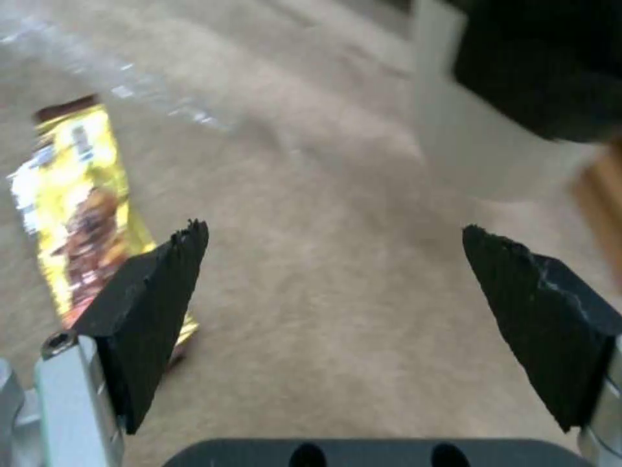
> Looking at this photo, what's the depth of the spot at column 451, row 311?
0.372 m
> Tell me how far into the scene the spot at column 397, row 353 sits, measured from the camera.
0.321 m
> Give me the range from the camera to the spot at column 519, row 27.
0.186 m
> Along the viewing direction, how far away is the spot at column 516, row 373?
0.360 m
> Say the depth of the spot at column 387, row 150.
0.489 m
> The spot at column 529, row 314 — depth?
0.092 m
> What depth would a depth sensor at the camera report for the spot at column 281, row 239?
0.341 m
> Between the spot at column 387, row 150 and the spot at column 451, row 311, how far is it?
0.209 m
